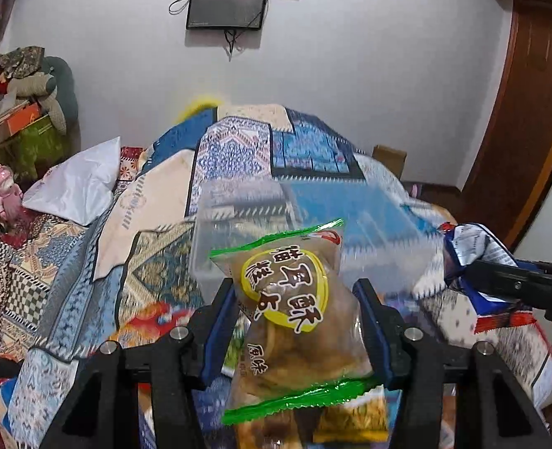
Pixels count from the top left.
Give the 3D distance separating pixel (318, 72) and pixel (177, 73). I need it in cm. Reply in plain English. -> Somewhere around 80.0 centimeters.
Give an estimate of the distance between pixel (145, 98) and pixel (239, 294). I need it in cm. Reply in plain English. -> About 152.5 centimeters apart.
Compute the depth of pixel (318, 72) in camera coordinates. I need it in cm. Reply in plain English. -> Its depth is about 125.6 centimeters.
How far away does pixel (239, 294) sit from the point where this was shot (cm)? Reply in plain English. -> Approximately 10.4 centimeters.
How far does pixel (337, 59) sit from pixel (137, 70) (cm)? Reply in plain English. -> Roughly 115.0 centimeters in a straight line.
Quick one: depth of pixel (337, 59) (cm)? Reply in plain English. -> The depth is 120.9 centimeters.
